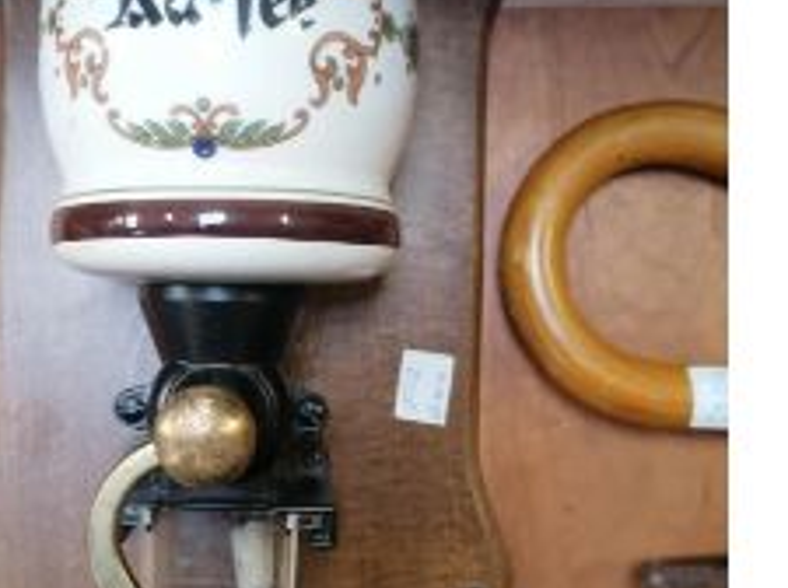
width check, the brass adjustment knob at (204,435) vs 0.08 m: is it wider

No

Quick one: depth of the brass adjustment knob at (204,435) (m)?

0.496 m

